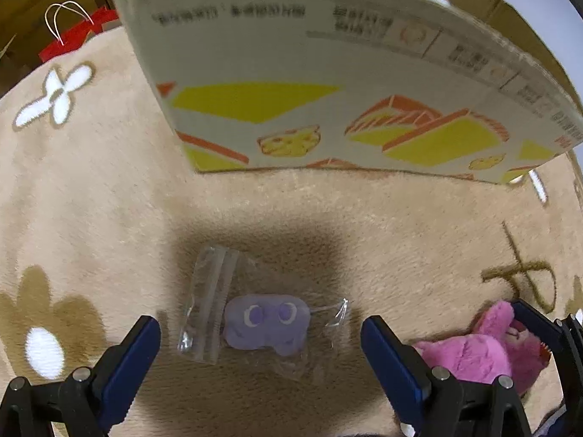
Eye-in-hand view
Q: To centre the bear, which direction would be counterproductive to pan, right or left?
A: left
Q: Starting at the middle of the photo, does the path to the bear head towards or away from the right border?
A: towards
